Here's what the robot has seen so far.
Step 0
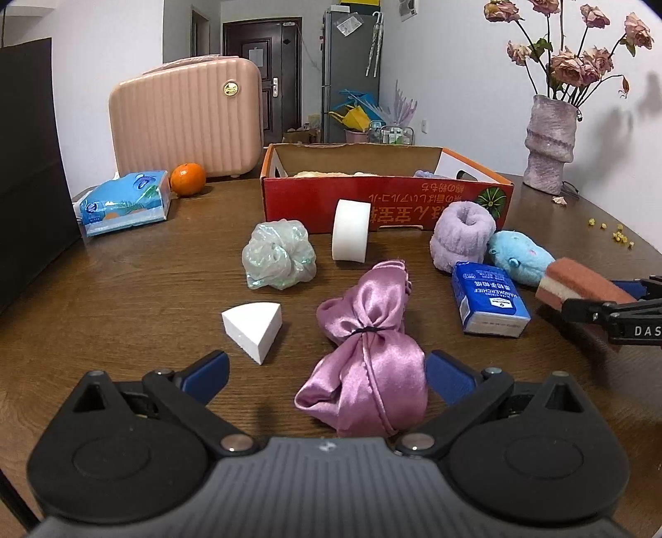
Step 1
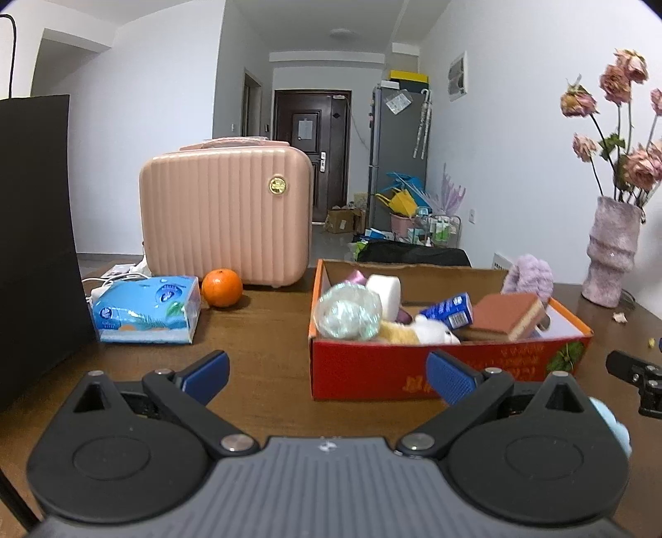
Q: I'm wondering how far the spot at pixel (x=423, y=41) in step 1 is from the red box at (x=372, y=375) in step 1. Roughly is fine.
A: 3.71 meters
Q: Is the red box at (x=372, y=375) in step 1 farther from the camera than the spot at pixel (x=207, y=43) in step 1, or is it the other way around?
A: the spot at pixel (x=207, y=43) in step 1
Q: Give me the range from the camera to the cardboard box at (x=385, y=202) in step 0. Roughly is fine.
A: 0.34 meters
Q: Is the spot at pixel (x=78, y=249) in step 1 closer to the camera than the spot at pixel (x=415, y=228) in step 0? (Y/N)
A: N
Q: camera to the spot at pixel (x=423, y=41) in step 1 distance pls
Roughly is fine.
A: 2.59 meters
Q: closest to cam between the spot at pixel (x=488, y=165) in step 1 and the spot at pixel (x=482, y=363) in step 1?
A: the spot at pixel (x=482, y=363) in step 1
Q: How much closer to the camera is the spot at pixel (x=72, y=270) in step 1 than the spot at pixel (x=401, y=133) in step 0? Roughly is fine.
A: 1.58 meters
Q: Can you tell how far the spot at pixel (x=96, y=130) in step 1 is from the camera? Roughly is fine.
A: 2.25 meters
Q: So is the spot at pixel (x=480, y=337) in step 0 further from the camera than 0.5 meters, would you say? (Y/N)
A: N
